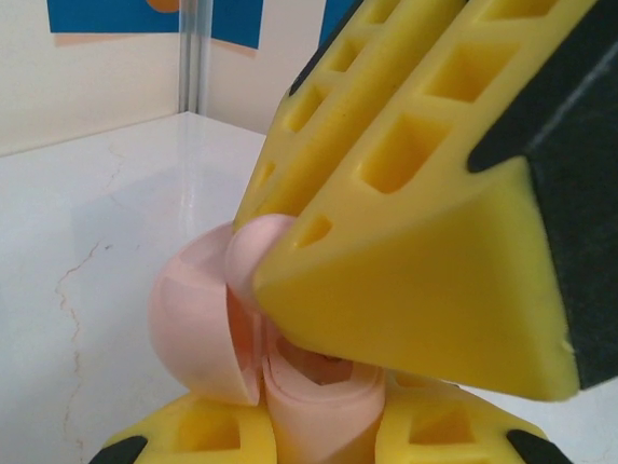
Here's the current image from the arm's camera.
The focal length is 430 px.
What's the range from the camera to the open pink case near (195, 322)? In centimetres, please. roughly 6.2 cm
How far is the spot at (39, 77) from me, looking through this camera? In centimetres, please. roughly 54.2 cm
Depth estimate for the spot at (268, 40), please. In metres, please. roughly 0.730 m
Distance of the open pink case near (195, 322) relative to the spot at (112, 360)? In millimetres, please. roughly 253 mm
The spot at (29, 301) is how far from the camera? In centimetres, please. roughly 30.9 cm
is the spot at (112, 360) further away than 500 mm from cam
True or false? false
